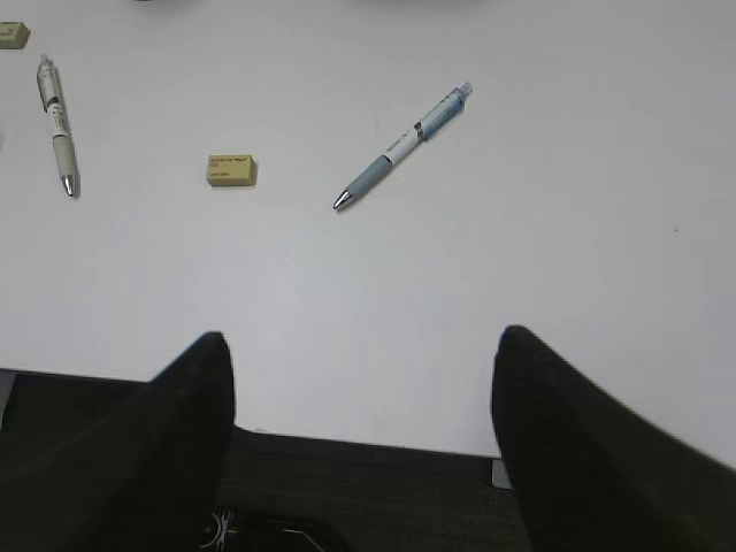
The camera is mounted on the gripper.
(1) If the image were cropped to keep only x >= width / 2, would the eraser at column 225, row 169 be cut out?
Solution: yes
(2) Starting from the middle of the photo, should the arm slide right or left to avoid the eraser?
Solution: right
